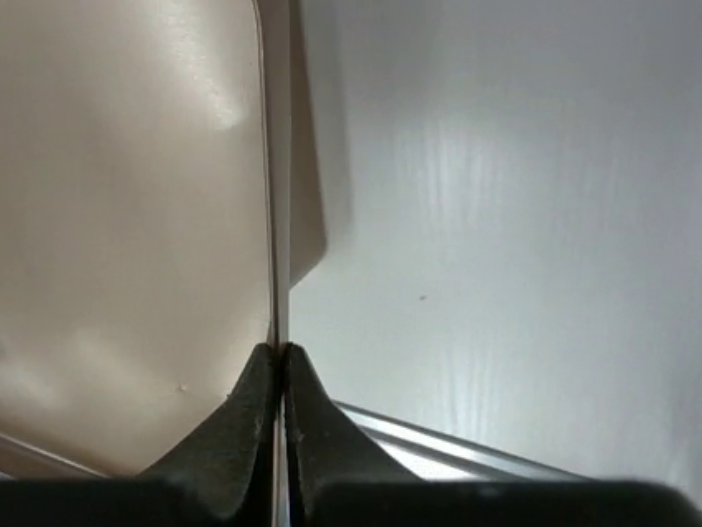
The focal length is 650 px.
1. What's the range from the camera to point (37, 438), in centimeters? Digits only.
20.7
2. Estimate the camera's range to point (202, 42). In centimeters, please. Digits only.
11.4
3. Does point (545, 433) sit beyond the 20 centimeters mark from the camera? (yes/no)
Yes
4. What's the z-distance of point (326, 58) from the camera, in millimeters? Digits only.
313
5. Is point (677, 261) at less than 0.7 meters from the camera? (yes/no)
Yes
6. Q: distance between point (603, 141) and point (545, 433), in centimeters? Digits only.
16.4
